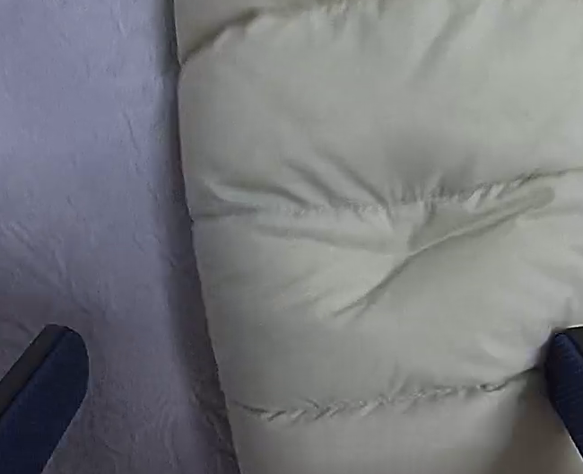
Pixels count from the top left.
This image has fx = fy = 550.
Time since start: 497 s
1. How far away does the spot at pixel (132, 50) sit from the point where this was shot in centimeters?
The camera is 15.1 centimeters from the spot at pixel (132, 50).
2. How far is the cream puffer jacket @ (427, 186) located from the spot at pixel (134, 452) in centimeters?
I'd say 10.9 centimeters.
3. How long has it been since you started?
It has been 497 seconds since I started.
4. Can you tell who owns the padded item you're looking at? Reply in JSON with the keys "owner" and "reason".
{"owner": null, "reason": "I can't tell who owns it from a photo"}
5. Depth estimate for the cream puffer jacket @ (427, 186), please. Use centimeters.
11.6 centimeters.
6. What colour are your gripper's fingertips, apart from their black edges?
Dark blue
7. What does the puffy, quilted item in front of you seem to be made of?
Smooth, padded fabric
